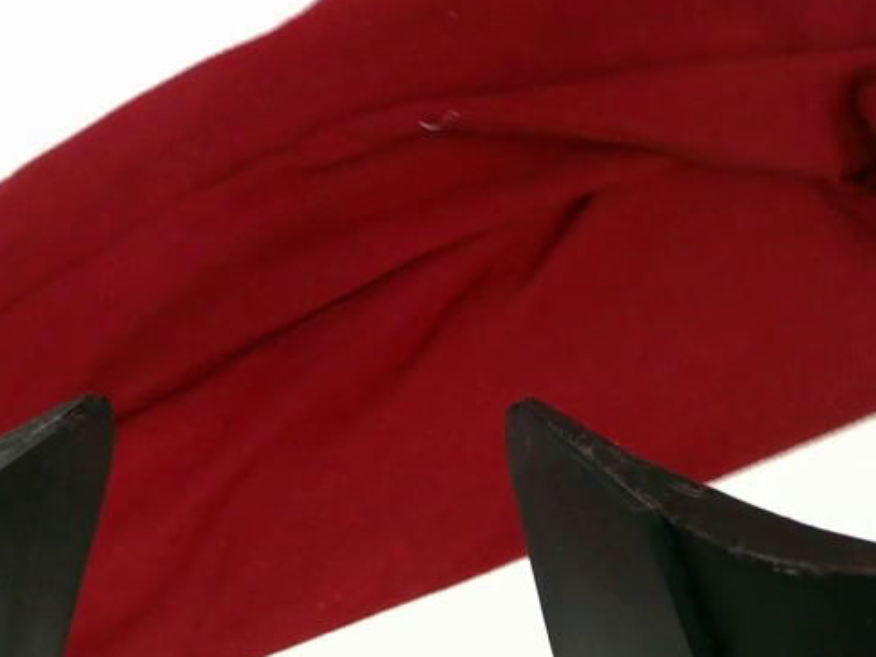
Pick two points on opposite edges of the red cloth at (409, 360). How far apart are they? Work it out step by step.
True span ≈ 19.7 cm
Endpoints: (275, 33), (493, 565)
Span in pixels = √((493 − 275)² + (565 − 33)²) = 575 px
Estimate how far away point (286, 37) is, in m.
0.203
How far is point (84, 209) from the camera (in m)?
0.225
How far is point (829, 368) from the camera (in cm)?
22.6
